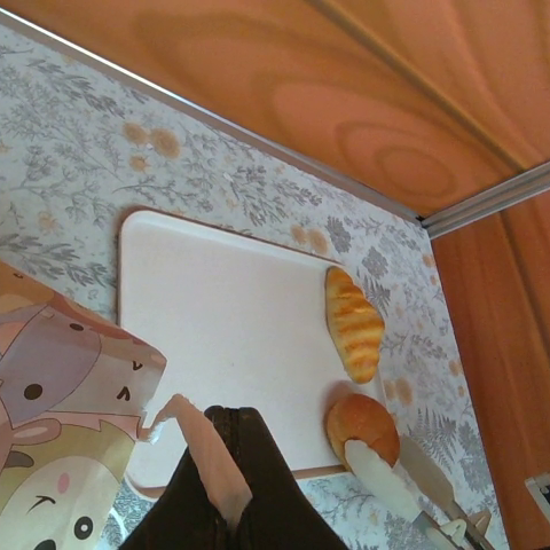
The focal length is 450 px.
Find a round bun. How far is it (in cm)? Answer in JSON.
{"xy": [356, 417], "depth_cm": 50.1}
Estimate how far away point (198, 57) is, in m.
0.548
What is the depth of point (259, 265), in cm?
54.8
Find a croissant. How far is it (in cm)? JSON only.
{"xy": [354, 321], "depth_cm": 56.3}
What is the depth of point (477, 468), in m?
0.695
